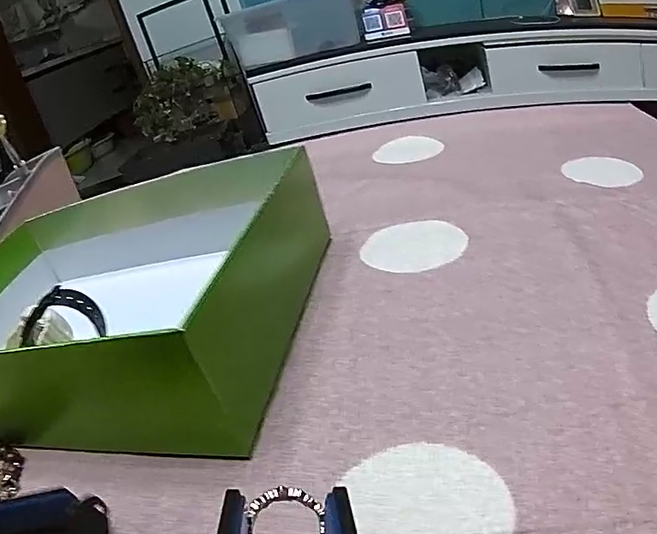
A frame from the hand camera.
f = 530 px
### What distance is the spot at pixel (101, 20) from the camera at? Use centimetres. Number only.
362.5

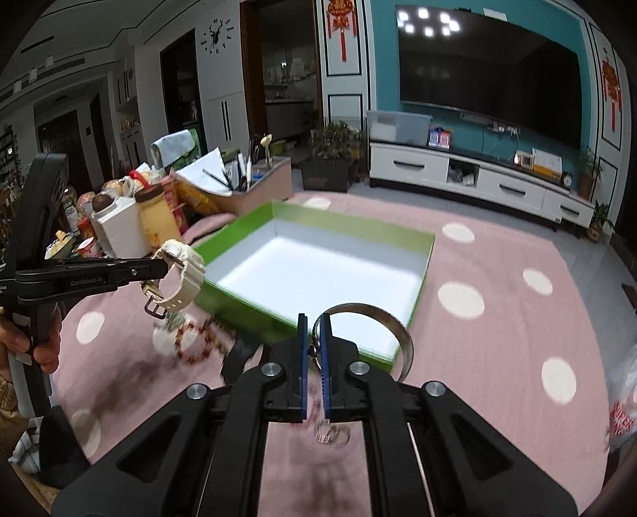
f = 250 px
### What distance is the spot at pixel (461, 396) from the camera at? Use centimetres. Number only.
18.4

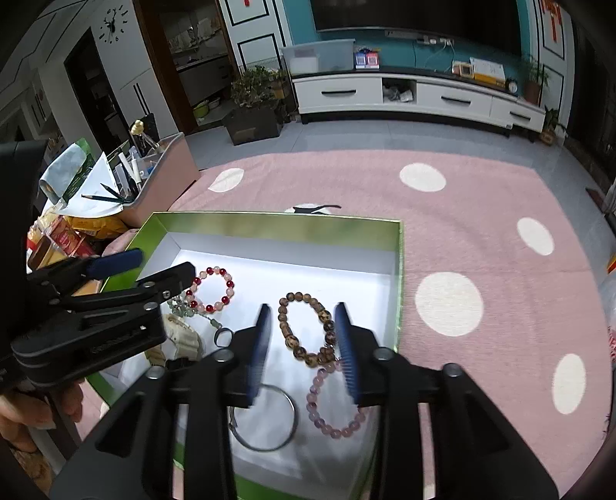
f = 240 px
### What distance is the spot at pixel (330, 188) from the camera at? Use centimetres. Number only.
32.7

